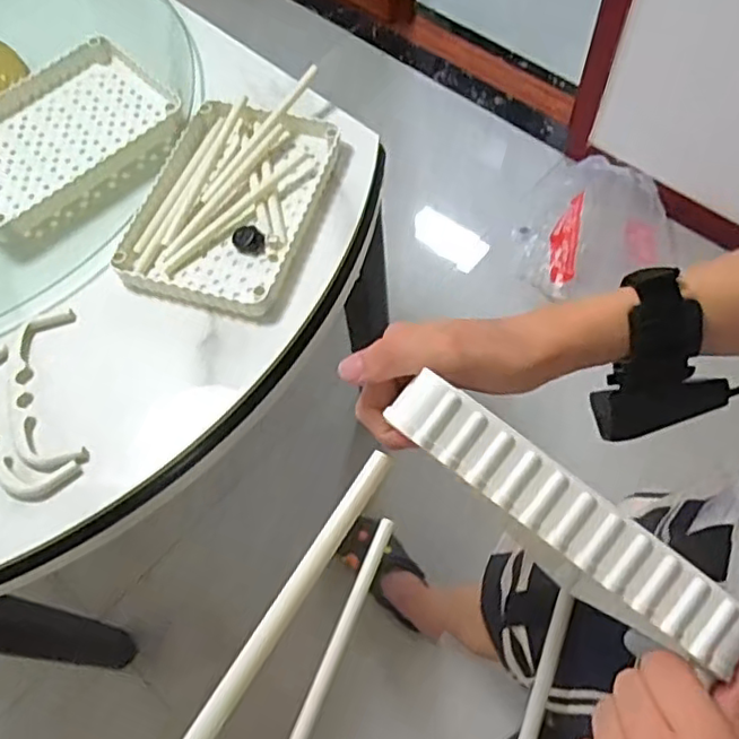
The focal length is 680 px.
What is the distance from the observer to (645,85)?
4.719ft

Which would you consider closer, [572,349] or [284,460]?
[572,349]

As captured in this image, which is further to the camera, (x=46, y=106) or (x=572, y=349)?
(x=46, y=106)

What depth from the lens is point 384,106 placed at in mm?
2174

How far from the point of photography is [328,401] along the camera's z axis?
1.691 metres

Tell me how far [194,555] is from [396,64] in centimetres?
150.0

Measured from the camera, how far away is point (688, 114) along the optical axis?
4.780 feet

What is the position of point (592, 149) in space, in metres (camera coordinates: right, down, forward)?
(0.576, -0.567, 1.762)

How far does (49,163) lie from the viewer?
2.888 feet

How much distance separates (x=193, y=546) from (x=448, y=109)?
146.9 centimetres

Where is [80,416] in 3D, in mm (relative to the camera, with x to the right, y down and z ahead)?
(-315, 51, 744)

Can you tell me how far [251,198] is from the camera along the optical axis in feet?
2.785

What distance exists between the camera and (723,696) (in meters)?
0.300

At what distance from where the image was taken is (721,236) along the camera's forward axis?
1.688 meters

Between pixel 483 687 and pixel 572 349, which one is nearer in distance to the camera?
pixel 572 349

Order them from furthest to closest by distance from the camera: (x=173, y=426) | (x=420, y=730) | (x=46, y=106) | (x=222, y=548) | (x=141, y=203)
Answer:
(x=222, y=548) > (x=420, y=730) > (x=46, y=106) > (x=141, y=203) > (x=173, y=426)

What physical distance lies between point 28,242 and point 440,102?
61.36 inches

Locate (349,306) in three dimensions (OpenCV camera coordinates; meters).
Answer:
(-0.035, -0.110, 1.192)

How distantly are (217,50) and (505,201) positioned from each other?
1.374 m

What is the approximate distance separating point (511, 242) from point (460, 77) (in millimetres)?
598

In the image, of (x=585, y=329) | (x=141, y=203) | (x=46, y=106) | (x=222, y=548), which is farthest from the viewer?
(x=222, y=548)

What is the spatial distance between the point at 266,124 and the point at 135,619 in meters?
1.057

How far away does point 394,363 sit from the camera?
34.9 cm
